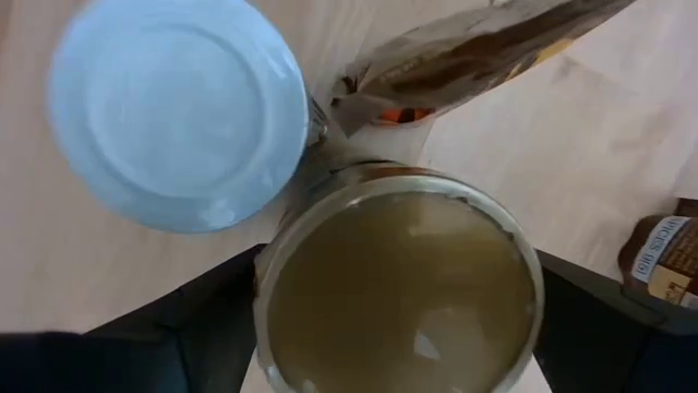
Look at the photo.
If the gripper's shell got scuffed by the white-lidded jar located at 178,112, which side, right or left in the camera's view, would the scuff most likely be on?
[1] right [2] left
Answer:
[2]
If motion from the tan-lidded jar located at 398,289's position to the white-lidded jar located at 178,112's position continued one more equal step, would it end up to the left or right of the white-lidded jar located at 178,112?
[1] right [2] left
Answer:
[2]
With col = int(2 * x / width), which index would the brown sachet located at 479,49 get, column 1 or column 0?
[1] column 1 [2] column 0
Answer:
[1]
